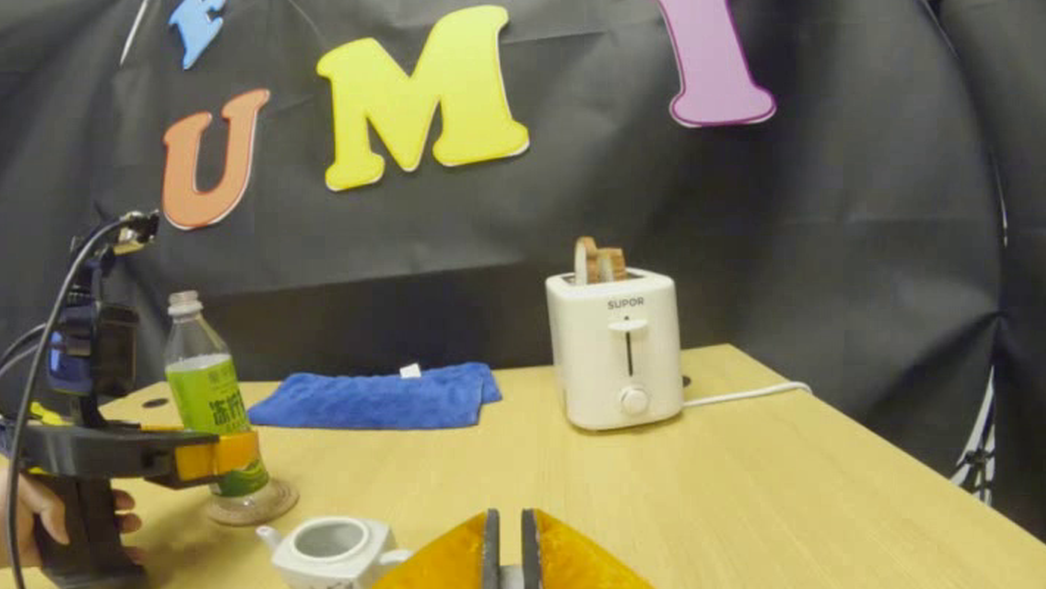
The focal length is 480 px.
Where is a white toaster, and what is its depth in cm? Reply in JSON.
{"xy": [614, 318], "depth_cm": 45.6}
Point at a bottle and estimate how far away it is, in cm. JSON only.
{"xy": [255, 498], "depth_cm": 34.4}
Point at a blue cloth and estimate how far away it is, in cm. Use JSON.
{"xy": [353, 402], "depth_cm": 62.4}
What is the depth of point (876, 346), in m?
0.580
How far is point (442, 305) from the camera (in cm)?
76.4
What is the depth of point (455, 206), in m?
0.719
